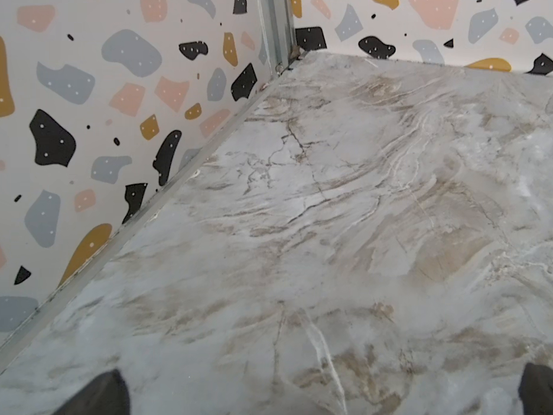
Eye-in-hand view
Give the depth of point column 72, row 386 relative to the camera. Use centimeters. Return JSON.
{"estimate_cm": 23.6}

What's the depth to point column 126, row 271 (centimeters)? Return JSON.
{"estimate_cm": 28.8}

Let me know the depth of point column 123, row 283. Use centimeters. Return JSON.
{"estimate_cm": 28.1}

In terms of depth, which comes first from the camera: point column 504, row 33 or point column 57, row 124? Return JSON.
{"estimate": "point column 57, row 124"}

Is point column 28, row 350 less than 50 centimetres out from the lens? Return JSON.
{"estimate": true}

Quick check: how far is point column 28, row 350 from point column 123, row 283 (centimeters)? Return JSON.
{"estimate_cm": 5.8}

